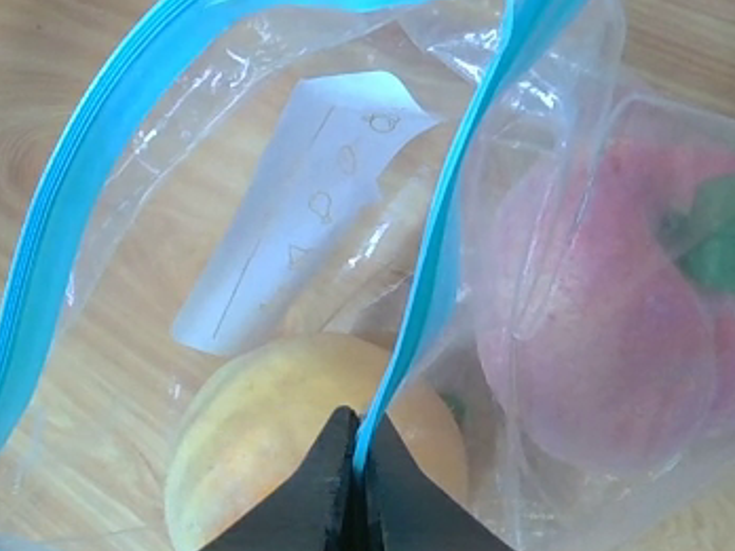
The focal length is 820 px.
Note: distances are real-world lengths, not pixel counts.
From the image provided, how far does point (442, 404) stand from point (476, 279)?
3.6 cm

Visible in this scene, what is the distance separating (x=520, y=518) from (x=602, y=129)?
4.30 inches

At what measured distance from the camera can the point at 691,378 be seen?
0.210m

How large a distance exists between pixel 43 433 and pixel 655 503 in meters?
0.240

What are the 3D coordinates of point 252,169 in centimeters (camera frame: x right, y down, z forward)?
(-3.9, -3.5, 27.8)

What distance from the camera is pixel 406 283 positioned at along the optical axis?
25.1cm

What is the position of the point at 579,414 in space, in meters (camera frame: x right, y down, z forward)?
(0.057, 0.038, 0.219)

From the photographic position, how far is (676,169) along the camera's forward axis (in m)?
0.211

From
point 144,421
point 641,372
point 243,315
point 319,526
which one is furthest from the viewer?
point 144,421

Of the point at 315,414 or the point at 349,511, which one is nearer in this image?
the point at 349,511

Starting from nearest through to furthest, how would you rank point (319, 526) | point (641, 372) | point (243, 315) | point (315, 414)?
point (319, 526), point (315, 414), point (641, 372), point (243, 315)

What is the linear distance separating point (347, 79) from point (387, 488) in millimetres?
177

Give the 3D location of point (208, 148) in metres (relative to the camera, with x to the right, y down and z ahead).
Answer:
(-0.055, -0.044, 0.286)

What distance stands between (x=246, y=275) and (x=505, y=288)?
95mm

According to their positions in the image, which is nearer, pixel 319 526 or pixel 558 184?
pixel 319 526

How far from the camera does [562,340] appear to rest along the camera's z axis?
0.218m

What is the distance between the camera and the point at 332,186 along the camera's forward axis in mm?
260

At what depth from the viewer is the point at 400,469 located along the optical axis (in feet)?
0.362

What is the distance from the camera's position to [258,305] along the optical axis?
275 mm

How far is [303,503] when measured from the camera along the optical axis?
97 millimetres

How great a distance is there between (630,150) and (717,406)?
70mm

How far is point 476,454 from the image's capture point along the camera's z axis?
230mm

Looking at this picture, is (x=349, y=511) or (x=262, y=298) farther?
(x=262, y=298)
